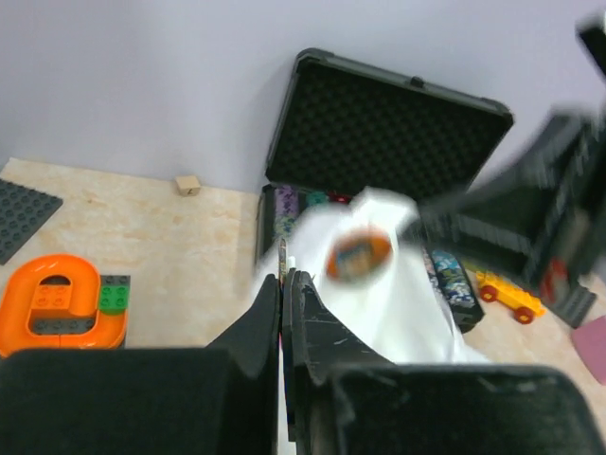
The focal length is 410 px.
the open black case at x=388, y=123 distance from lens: 24 inches
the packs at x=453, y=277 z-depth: 24 inches
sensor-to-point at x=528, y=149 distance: 9 inches
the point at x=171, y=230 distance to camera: 24 inches
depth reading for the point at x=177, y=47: 21 inches
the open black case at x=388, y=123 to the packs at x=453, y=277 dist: 10 inches
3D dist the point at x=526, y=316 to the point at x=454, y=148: 12 inches
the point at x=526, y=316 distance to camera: 27 inches
